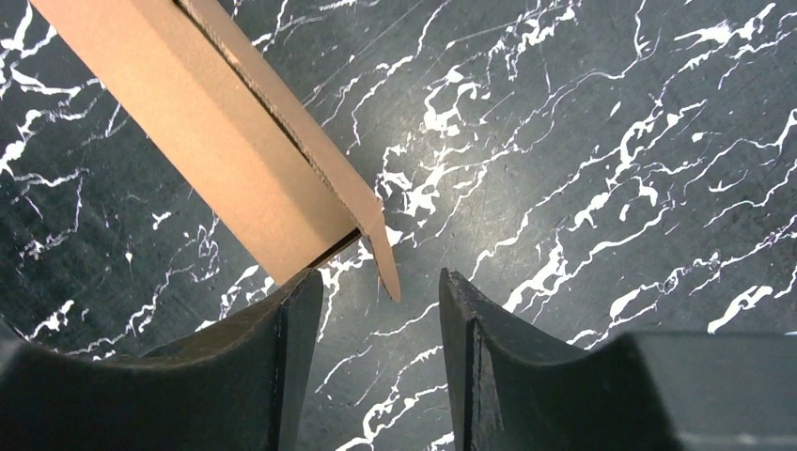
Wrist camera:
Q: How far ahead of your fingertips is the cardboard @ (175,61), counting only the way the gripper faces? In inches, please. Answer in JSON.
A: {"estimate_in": 3.0}
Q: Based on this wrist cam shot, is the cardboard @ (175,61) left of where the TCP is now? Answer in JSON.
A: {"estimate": true}
